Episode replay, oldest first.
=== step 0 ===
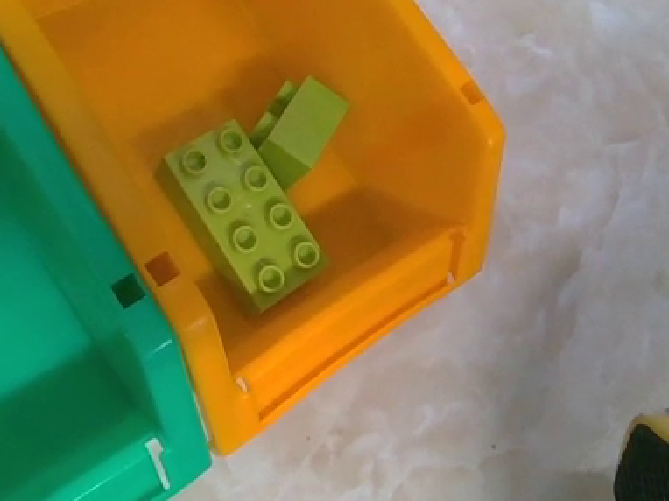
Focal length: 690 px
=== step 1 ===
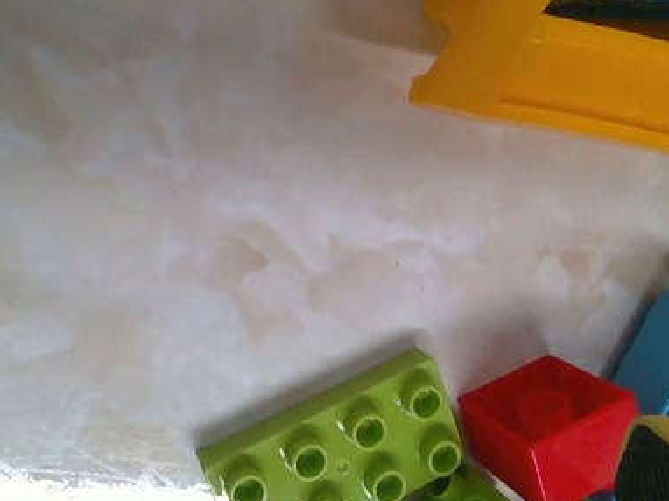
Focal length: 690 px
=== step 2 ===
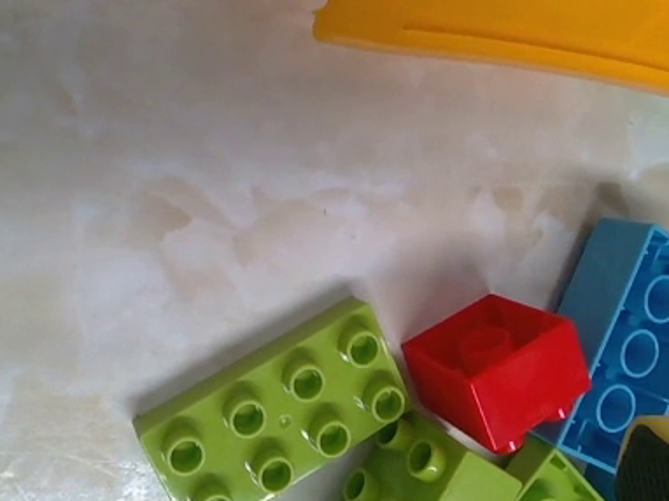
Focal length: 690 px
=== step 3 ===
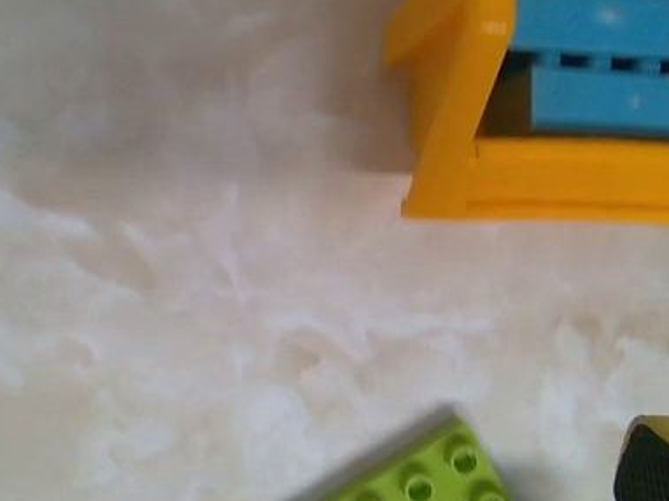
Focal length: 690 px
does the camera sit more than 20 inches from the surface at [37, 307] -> No.
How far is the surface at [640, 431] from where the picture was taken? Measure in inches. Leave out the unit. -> 3.8
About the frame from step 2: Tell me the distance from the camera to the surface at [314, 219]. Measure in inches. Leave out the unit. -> 6.9
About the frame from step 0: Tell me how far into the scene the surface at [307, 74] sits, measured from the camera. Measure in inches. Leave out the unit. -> 10.6
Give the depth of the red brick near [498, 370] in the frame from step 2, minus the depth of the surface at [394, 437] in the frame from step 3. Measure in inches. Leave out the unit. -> -2.3
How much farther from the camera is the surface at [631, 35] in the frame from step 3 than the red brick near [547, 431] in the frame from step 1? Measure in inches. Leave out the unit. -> 1.3
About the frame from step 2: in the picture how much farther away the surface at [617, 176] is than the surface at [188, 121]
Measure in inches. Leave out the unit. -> 2.1
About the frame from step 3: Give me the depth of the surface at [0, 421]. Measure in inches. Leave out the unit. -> 7.8
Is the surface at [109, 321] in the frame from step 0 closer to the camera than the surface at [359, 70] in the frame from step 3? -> Yes.
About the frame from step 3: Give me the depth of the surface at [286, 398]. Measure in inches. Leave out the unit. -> 8.5
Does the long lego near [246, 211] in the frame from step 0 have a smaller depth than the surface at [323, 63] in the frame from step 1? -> No.
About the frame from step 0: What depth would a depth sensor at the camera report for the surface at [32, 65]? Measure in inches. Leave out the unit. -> 6.6
